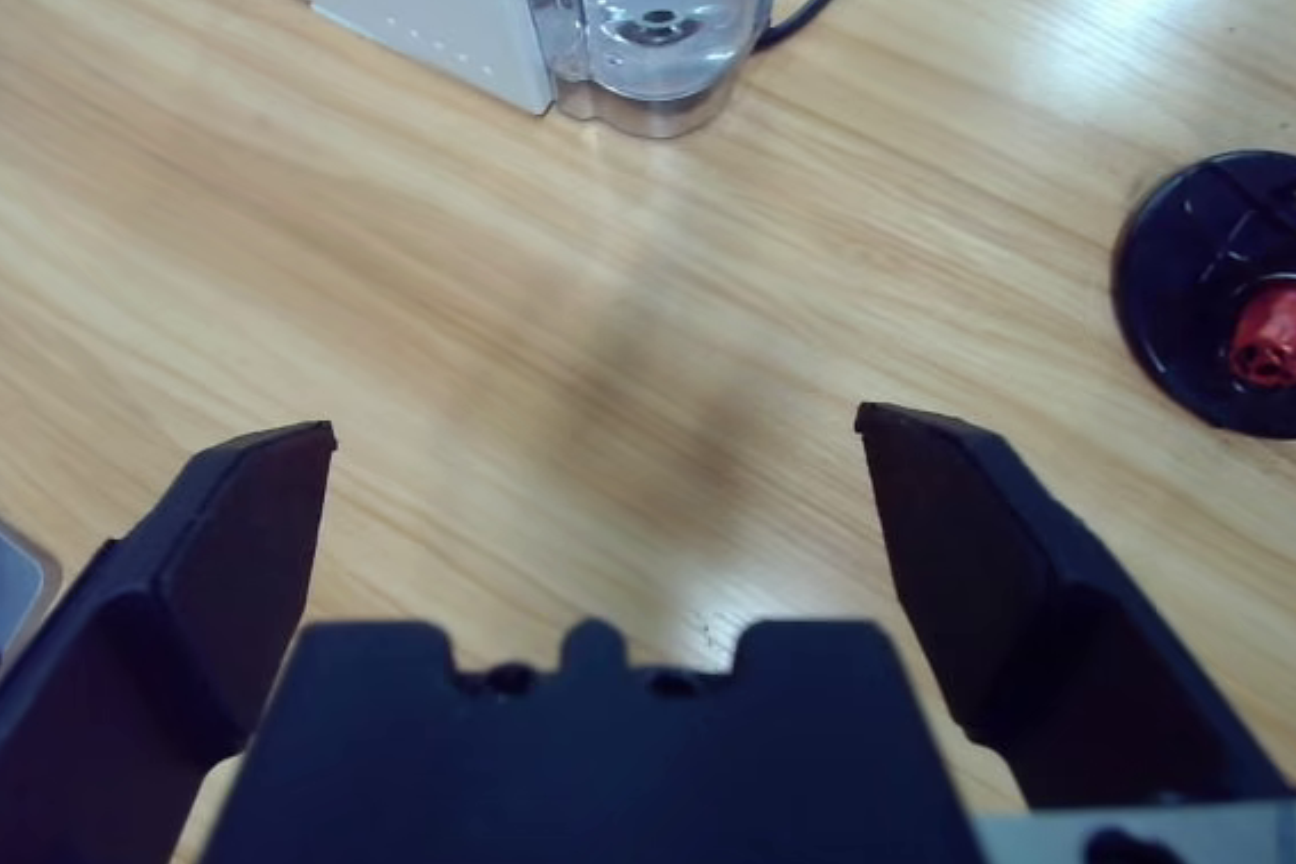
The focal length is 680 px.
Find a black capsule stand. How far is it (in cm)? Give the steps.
Position in the image: (1212, 293)
Endpoints: (1207, 161), (1207, 421)
Apparent size = 421 - 161 = 260 px
Real size ≈ 9.9 cm
Depth = focal length × real size / apparent size = 680 × 9.9 / 260 = 25.9 cm
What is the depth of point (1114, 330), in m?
0.255
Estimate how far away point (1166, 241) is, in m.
0.247
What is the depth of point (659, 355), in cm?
27.3
